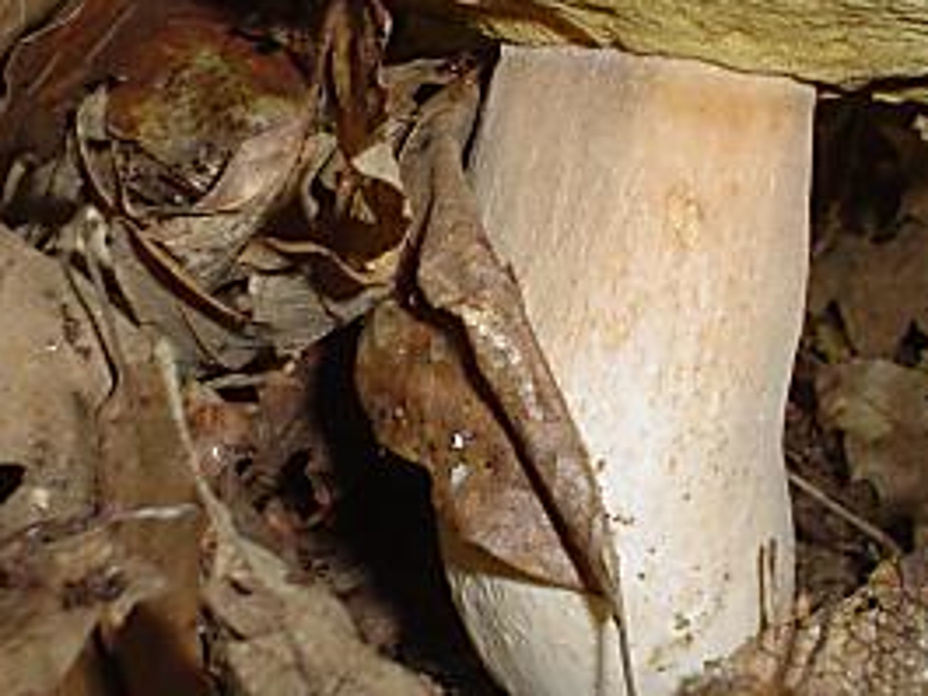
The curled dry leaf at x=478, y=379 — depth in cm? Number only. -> 26.3
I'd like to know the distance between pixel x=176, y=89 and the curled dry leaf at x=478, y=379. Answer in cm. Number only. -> 6.8
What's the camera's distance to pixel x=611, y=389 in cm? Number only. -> 26.5
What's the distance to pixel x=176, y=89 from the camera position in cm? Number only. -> 29.6
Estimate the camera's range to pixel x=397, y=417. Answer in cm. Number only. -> 26.4
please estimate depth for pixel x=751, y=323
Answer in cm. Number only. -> 27.5
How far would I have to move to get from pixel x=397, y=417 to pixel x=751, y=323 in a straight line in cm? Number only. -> 5.1
